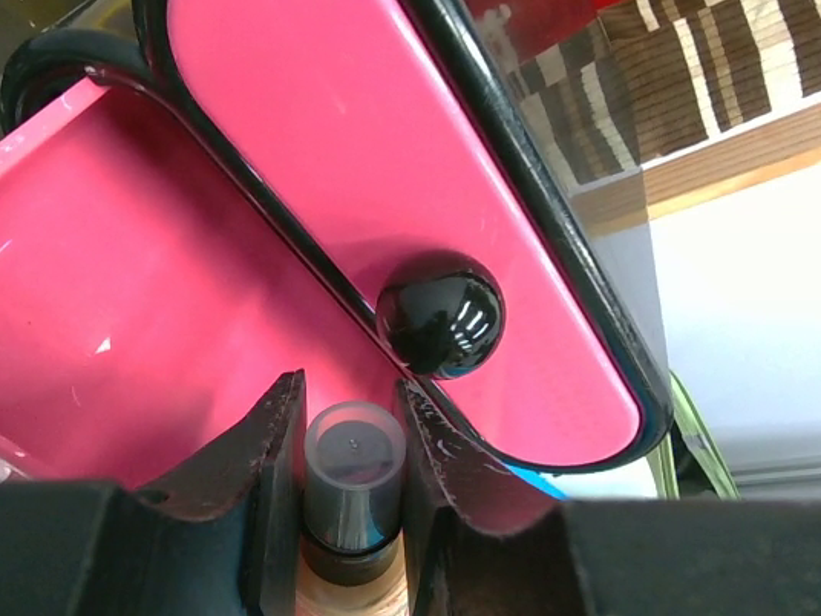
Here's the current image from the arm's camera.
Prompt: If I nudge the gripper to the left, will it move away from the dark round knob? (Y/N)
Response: Y

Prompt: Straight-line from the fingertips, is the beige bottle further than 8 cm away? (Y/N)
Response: N

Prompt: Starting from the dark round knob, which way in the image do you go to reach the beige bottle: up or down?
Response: down

